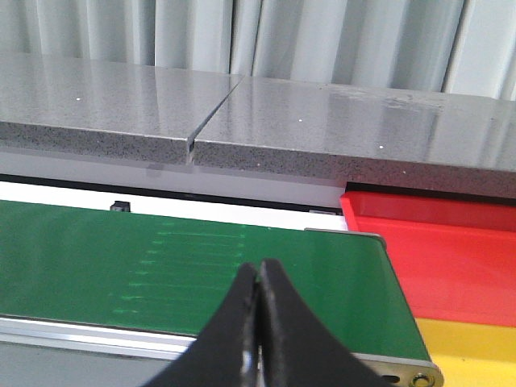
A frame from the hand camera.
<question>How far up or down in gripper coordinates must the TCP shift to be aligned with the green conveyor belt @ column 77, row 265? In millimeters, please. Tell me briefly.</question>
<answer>Move 99 millimeters down.</answer>
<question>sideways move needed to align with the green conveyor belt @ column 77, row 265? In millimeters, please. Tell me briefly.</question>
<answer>My estimate is 144 millimeters left.</answer>
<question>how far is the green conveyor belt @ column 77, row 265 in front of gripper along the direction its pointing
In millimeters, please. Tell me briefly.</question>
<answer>I'd say 172 millimeters.</answer>
